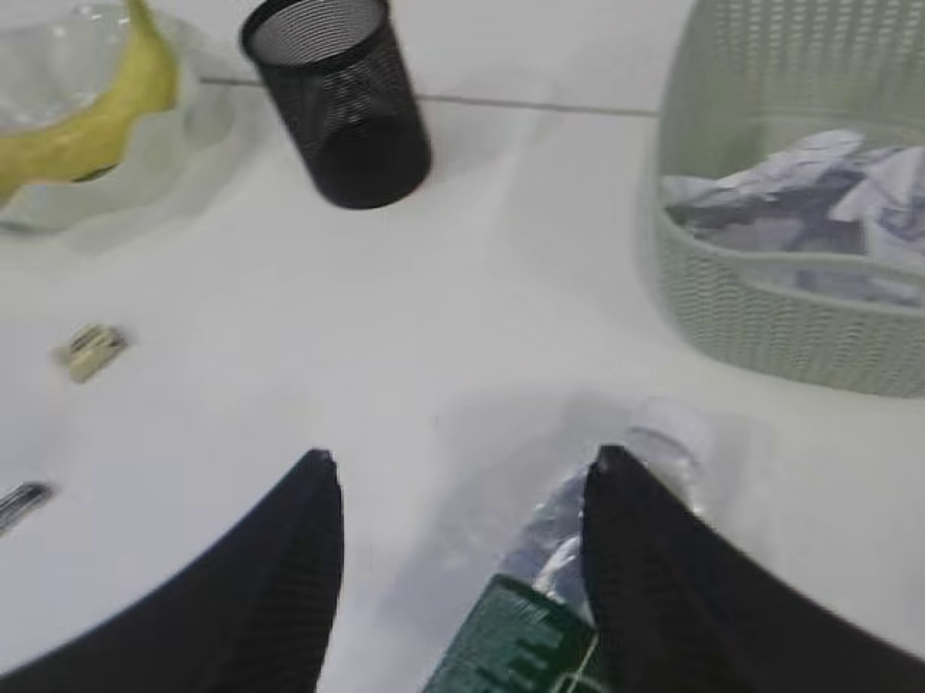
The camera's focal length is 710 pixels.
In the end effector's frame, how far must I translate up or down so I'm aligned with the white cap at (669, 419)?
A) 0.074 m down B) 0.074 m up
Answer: A
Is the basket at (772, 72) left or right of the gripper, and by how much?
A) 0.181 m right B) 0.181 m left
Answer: A
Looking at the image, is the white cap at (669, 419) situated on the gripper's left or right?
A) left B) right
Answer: B
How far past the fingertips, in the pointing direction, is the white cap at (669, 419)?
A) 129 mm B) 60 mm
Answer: A
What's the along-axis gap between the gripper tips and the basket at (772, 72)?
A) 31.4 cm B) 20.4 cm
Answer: A
